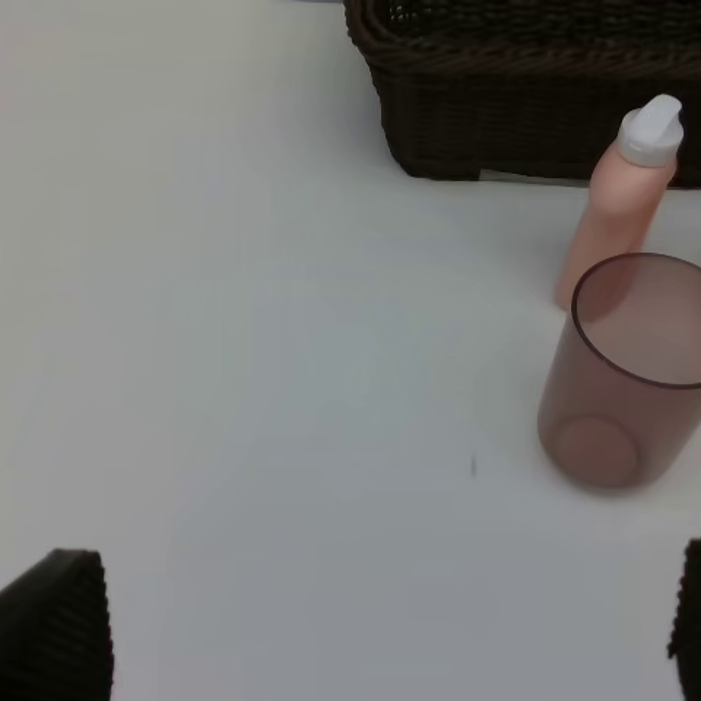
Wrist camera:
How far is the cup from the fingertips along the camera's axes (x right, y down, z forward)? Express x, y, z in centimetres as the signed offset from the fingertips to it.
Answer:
(11.9, -3.6, 25.6)
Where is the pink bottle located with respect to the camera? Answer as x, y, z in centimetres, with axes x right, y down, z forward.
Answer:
(12.0, -8.4, 40.2)
